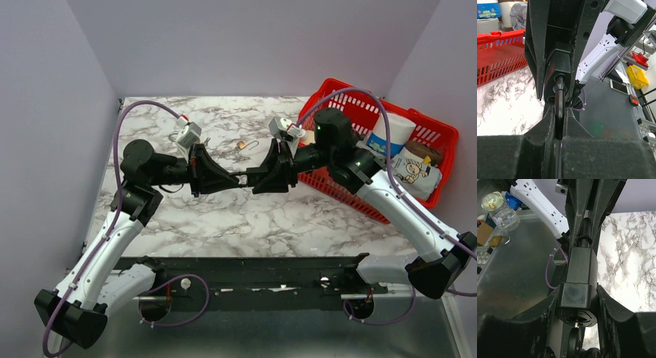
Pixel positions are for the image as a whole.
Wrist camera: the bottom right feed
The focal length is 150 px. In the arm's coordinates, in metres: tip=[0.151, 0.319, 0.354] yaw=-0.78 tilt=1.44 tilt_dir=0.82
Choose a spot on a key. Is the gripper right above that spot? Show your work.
Key: pixel (573, 343)
Where the gripper would land: (605, 337)
Offset right in the image: about 0.003 m
Offset up in the image: about -0.053 m
Image right, in the arm's axes = (cos(yaw), sin(yaw)) = (cos(-0.78), sin(-0.78)) = (0.711, -0.703)
Image up, in the arm's axes = (-sin(yaw), cos(yaw)) = (0.703, 0.711)
Move = offset right * image right + offset up * image up = 0.003 * (0.711, -0.703) + (-0.053) * (0.703, 0.711) = (-0.035, -0.040) m
Goal = tip + move = (0.151, 0.319) + (-0.035, -0.040) = (0.116, 0.279) m
Length of the move = sqrt((-0.035)^2 + (-0.040)^2) = 0.053 m
Lined up (within 0.02 m)? 0.053 >= 0.02, so no
